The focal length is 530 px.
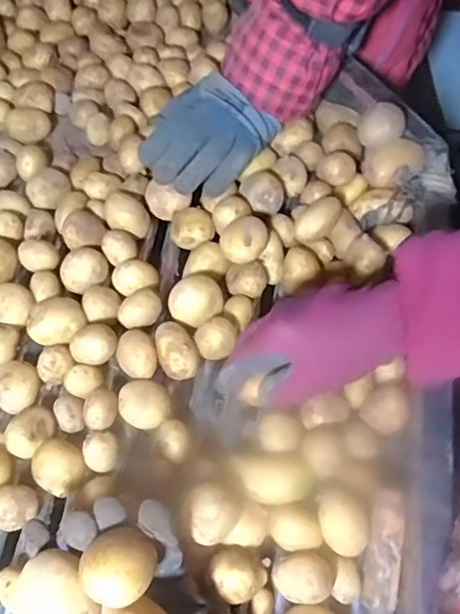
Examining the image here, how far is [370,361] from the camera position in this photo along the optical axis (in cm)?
39.8

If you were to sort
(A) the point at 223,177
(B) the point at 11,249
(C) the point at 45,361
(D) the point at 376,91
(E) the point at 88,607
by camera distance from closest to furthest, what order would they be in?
1. (E) the point at 88,607
2. (C) the point at 45,361
3. (B) the point at 11,249
4. (A) the point at 223,177
5. (D) the point at 376,91

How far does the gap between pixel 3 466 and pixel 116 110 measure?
0.423 meters

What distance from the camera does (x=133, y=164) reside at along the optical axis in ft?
1.945

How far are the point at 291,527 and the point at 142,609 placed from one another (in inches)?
6.03

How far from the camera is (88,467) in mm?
437

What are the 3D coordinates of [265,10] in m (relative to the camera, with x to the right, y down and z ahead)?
(0.029, -0.273, 0.561)

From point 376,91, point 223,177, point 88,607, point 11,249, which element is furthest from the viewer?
point 376,91

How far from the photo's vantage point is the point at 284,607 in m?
0.404

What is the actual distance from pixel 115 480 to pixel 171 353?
0.122 meters

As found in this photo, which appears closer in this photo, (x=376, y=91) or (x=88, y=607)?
(x=88, y=607)

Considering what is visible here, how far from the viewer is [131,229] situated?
21.97 inches

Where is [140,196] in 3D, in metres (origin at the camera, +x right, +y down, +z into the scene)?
(-0.098, -0.114, 0.586)

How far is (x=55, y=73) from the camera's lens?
664 mm

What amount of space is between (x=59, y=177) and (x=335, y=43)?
0.300 m

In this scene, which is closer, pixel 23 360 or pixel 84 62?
pixel 23 360

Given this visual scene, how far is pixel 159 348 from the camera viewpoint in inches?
19.14

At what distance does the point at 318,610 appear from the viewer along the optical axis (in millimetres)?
384

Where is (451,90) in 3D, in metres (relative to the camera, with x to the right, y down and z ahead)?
(0.485, -0.469, 1.362)

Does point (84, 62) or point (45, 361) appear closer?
point (45, 361)

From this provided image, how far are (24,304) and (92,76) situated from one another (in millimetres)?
316

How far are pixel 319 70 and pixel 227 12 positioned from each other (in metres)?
0.248

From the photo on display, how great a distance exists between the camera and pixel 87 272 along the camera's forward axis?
1.699ft
